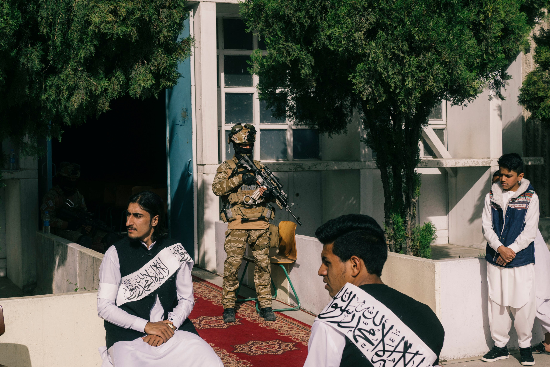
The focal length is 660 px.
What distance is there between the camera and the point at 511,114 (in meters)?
13.4

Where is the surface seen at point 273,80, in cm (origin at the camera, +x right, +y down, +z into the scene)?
(-2, -123, 793)

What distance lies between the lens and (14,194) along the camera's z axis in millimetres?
9668

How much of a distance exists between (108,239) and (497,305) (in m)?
5.80

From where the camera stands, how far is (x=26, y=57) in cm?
583

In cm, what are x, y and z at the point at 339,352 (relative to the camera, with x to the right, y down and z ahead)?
(22, 58, 226)

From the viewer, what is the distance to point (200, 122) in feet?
33.3

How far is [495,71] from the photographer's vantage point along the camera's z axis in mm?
7414

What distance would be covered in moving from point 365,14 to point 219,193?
8.17 feet

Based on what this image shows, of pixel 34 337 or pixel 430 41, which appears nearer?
pixel 34 337

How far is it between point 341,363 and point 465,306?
4135mm

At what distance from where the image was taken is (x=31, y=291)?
9.18 meters

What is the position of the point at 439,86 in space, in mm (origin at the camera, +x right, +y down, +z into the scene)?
(1625, -953, 6544)

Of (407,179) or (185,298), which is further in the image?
(407,179)

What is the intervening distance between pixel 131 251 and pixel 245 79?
788 cm

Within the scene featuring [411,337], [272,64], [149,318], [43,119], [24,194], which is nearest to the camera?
[411,337]

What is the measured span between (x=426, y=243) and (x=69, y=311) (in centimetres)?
550

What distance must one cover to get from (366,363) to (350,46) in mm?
4818

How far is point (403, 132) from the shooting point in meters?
8.27

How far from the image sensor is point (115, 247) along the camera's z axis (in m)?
4.34

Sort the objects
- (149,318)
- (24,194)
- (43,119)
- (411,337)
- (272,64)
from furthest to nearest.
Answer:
(24,194)
(272,64)
(43,119)
(149,318)
(411,337)

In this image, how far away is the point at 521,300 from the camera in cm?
585

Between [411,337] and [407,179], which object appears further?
[407,179]
